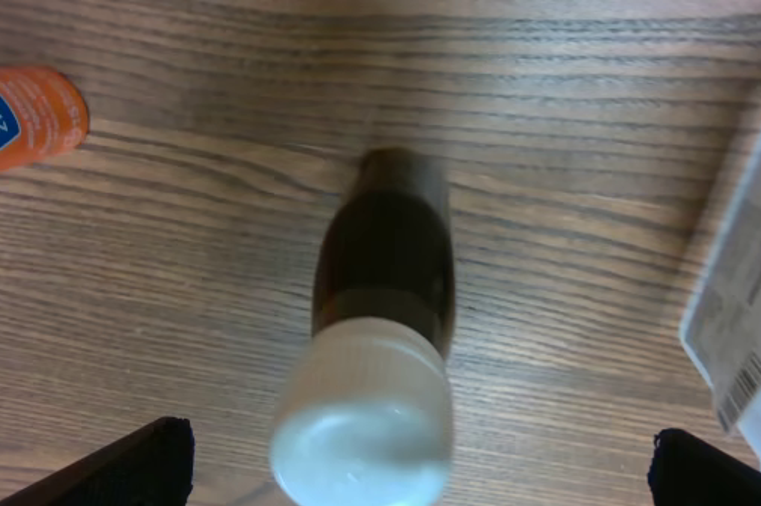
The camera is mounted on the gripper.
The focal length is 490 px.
(1) In standard image coordinates, is the x value of the orange bottle seen at 12,110 less than half the image width?
Solution: yes
(2) Would turning the camera left reduce the error in centring the orange bottle seen at 12,110?
Solution: yes
